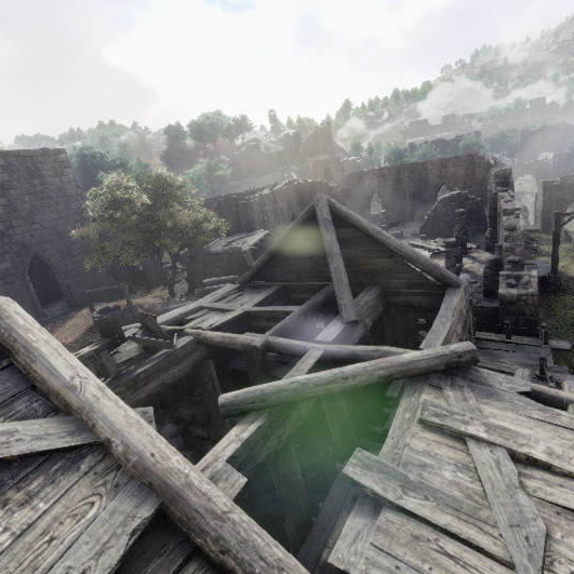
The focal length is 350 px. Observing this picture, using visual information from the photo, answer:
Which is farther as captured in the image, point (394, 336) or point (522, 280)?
point (522, 280)

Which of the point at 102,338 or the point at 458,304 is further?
the point at 102,338

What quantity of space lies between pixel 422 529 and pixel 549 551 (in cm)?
129

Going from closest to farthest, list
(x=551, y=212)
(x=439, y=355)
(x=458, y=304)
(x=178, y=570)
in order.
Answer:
1. (x=178, y=570)
2. (x=439, y=355)
3. (x=458, y=304)
4. (x=551, y=212)

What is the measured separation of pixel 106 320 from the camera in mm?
10703

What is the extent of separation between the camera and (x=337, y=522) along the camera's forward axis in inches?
284

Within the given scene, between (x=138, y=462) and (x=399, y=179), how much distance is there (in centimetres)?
4344

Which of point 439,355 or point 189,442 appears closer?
point 439,355

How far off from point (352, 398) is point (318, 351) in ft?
19.7

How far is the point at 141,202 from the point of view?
58.5ft

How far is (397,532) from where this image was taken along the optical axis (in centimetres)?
380

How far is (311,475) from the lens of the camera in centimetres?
1025

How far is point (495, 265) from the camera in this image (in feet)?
59.3

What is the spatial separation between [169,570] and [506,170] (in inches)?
1152

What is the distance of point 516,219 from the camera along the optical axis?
16.3 m

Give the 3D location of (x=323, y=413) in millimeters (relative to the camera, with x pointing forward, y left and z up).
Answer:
(11574, -1264, -4219)

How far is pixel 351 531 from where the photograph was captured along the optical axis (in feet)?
12.8

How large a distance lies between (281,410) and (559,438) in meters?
4.41

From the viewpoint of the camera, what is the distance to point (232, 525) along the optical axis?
337 cm

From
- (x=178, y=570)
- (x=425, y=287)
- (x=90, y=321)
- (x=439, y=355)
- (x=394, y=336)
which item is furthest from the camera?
(x=90, y=321)

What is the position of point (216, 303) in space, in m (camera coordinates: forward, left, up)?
(12.89, 2.53, -0.59)

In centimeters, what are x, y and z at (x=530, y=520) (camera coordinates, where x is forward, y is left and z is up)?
(375, -273, -261)

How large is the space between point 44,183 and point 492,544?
86.6 ft
